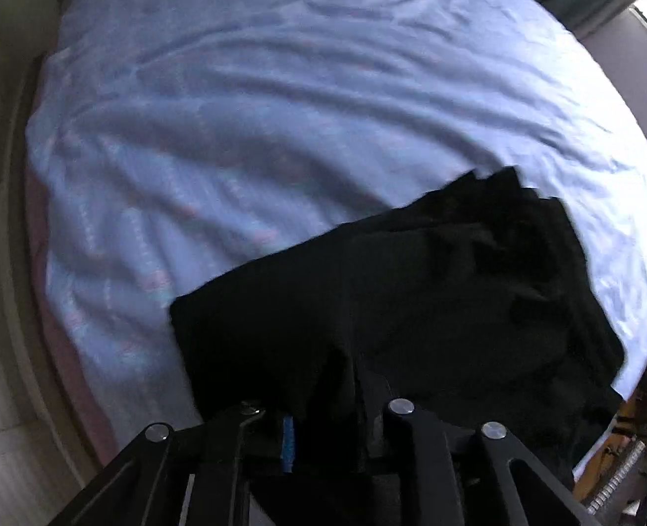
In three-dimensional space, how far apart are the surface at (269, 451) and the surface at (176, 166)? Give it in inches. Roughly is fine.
10 inches.
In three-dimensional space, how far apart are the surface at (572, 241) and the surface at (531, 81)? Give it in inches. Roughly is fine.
15 inches.
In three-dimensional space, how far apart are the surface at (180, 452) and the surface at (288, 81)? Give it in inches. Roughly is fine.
13 inches.
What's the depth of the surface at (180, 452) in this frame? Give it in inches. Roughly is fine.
2 inches.
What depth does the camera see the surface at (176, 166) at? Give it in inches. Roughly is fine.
10 inches.
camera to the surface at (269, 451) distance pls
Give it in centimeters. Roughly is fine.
6 centimeters.
